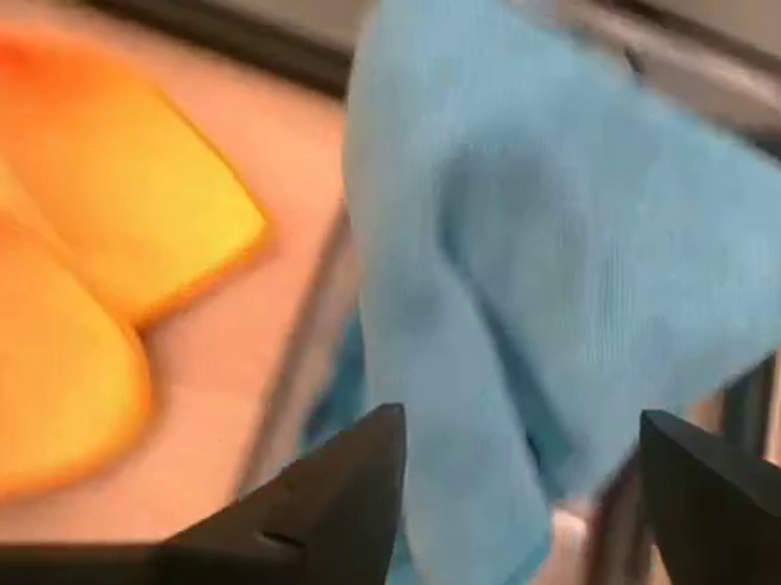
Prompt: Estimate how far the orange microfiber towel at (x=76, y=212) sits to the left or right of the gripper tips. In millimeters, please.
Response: Best guess: 173 mm to the left.

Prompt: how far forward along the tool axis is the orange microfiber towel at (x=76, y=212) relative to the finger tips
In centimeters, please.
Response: Approx. 14.4 cm.

